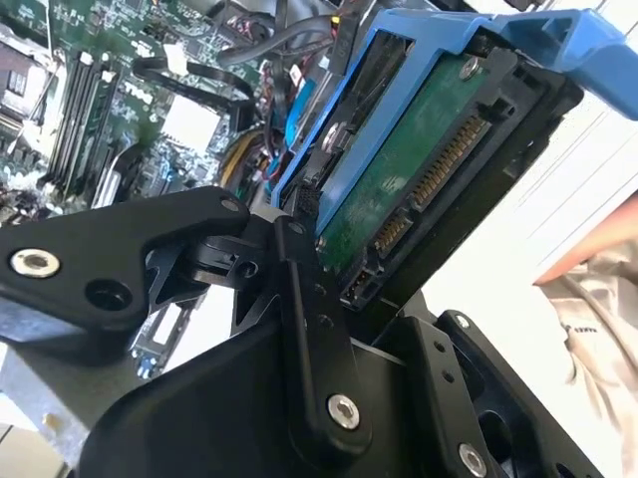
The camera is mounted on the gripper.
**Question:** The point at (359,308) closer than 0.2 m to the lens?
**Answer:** Yep

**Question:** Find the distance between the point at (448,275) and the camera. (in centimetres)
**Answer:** Approximately 49.8 cm

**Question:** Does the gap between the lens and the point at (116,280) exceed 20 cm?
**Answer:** Nope

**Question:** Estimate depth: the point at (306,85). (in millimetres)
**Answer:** Approximately 294 mm

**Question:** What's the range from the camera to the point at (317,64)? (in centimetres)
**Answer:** Approximately 29.4 cm

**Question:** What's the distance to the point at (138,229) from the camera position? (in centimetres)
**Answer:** Approximately 8.2 cm

